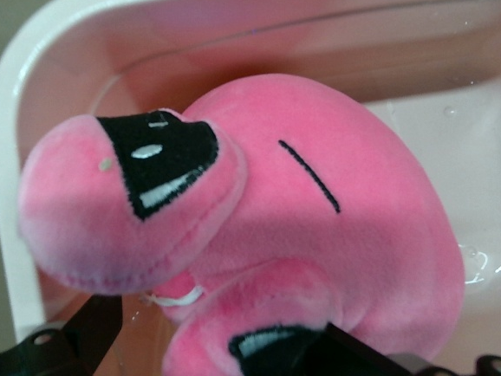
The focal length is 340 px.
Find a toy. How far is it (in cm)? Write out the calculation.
Position in the image: (281, 216)
Opposite edges: (31, 251), (441, 206)
Size in the image = sqrt((441 - 31)^2 + (251 - 206)^2) = 412 px
Actual size: about 17.9 cm
Distance = focal length * actual size / size in the image = 340 * 17.9 / 412 = 14.8 cm
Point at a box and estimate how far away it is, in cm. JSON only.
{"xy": [418, 38], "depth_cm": 21.0}
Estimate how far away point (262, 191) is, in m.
0.141
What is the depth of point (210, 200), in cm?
11.9
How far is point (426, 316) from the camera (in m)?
0.152
